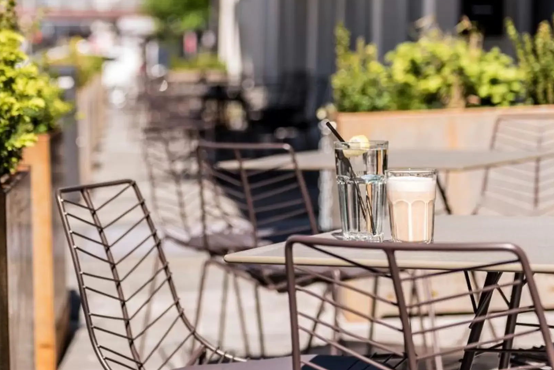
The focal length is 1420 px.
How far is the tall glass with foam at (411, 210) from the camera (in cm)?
307.0
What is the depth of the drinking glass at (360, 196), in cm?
315.8
